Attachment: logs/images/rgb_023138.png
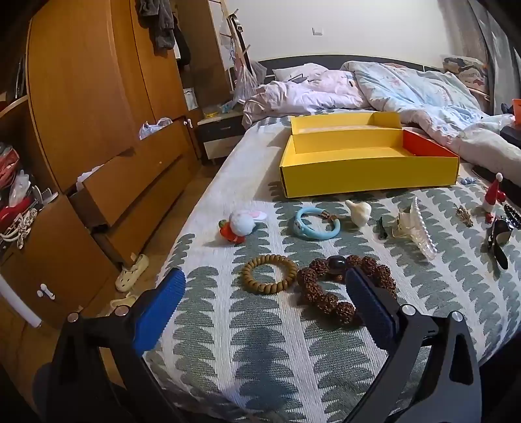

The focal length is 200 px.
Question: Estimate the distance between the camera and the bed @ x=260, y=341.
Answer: around 5.7 inches

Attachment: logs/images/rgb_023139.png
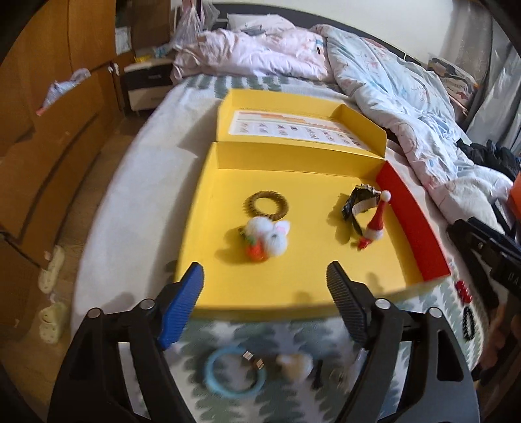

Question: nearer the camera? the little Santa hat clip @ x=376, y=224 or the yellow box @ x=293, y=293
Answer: the yellow box

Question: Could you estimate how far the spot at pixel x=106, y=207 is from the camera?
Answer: around 10.6 inches

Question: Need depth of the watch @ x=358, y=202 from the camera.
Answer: around 11.3 inches

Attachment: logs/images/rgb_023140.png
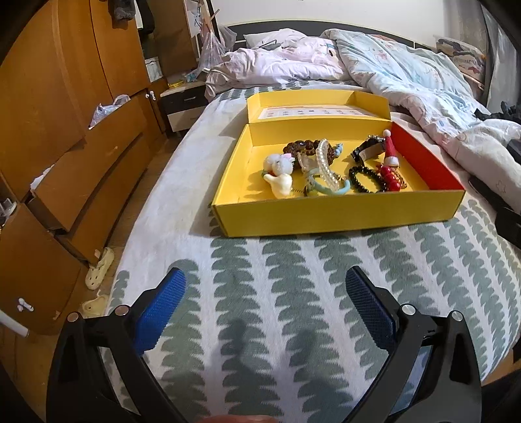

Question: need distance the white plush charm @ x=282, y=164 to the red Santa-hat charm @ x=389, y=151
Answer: around 7.4 inches

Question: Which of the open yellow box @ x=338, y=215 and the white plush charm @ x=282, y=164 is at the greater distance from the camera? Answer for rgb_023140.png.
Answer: the white plush charm

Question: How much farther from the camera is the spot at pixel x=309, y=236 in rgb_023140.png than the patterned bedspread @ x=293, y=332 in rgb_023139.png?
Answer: 1.9 inches

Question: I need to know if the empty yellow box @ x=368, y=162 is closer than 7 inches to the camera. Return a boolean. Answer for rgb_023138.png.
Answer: false

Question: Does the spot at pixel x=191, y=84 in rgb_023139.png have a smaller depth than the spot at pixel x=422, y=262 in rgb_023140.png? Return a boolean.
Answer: false

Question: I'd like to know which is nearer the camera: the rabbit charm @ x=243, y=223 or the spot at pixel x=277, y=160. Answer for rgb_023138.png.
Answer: the rabbit charm @ x=243, y=223

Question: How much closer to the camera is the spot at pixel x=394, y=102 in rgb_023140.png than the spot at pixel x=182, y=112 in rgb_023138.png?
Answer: 35.9 inches

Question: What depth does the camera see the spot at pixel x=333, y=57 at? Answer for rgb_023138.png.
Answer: around 52.5 inches

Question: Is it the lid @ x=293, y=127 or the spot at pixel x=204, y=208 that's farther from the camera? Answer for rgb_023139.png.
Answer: the lid @ x=293, y=127

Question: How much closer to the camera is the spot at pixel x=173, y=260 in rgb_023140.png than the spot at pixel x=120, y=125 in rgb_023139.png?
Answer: 35.6 inches

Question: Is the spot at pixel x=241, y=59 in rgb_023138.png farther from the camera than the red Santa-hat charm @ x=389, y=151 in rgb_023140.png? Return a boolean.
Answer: true

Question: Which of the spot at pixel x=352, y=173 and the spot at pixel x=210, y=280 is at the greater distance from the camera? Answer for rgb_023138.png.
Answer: the spot at pixel x=352, y=173

